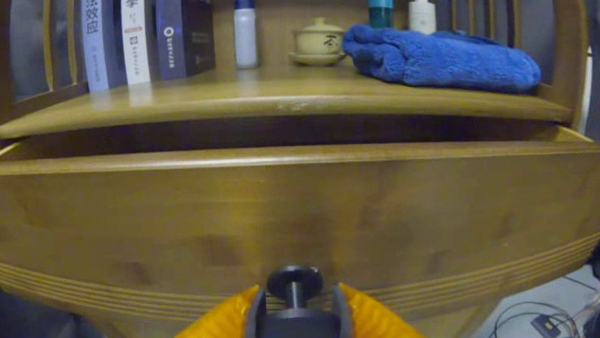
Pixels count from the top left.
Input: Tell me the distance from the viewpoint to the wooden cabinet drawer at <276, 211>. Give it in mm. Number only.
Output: 129
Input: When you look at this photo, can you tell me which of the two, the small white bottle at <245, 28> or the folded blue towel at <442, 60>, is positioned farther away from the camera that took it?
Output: small white bottle
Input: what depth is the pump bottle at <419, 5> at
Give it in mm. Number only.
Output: 394
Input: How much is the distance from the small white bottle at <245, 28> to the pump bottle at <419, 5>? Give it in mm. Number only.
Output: 271
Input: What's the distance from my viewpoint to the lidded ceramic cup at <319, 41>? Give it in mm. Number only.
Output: 391
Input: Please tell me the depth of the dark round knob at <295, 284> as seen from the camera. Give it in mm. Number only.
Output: 138
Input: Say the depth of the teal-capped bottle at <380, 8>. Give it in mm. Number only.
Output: 390
